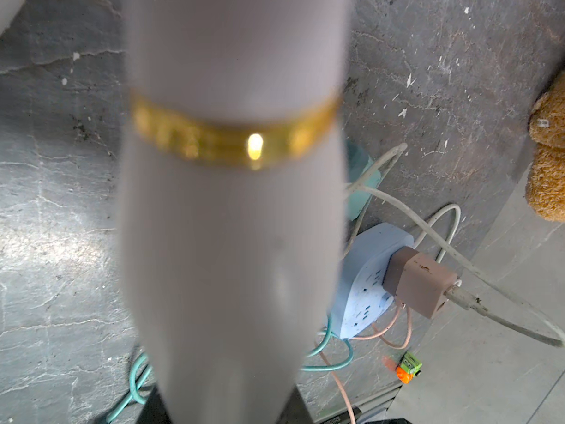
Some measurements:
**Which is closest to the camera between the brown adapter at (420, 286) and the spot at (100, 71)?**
The spot at (100, 71)

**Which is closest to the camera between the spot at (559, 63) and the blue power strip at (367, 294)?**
The blue power strip at (367, 294)

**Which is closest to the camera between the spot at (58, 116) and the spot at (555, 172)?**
The spot at (58, 116)

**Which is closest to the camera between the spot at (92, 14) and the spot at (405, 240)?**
The spot at (92, 14)

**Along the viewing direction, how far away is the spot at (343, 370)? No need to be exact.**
Roughly 0.45 m

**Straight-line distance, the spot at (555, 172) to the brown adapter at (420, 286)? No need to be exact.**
Roughly 0.38 m

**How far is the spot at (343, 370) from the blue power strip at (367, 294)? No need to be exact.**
Roughly 0.20 m

